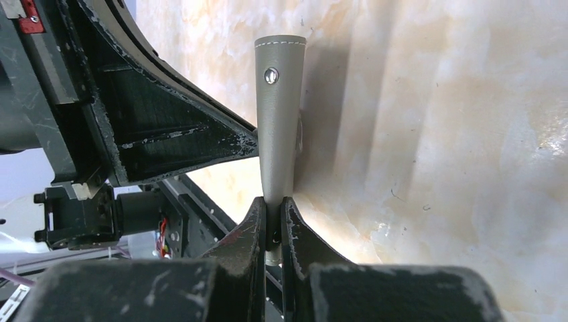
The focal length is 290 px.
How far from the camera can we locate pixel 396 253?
14.6 centimetres

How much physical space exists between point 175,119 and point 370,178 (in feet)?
0.368

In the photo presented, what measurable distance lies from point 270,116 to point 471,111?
0.081 metres

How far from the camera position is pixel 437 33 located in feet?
0.408

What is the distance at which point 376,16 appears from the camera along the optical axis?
14.7 centimetres

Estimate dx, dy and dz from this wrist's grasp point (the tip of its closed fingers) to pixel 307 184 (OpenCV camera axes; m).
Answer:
(0.020, -0.006, 0.047)

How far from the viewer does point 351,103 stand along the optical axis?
16.3 cm

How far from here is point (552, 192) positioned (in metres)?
0.098

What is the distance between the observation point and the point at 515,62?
0.104m

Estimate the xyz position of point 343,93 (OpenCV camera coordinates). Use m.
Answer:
(0.034, -0.040, 0.167)

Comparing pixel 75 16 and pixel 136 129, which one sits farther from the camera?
pixel 136 129

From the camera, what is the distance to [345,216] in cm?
17.1

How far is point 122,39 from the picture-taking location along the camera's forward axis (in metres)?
0.137

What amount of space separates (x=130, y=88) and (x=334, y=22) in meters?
0.119

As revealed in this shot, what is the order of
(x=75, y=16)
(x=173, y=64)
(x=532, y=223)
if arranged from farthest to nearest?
1. (x=173, y=64)
2. (x=75, y=16)
3. (x=532, y=223)

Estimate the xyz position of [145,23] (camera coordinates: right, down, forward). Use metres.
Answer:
(-0.247, -0.249, 0.511)

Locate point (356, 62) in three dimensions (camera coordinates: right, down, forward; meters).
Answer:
(0.039, -0.055, 0.159)

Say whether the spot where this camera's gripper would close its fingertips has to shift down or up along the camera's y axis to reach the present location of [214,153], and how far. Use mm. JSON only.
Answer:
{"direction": "up", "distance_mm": 26}

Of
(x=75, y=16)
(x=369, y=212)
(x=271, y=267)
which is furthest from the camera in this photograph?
(x=271, y=267)

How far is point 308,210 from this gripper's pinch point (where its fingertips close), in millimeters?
54

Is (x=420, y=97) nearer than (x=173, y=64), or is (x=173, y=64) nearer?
(x=420, y=97)

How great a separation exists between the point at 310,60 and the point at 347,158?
0.069 metres

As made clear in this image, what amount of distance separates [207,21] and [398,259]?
293 mm

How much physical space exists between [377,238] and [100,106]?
155 mm

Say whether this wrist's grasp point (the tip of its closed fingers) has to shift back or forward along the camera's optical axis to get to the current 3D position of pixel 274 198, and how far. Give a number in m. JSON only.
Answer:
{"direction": "back", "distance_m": 0.019}

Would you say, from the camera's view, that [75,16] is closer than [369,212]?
Yes

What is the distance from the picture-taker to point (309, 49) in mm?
188
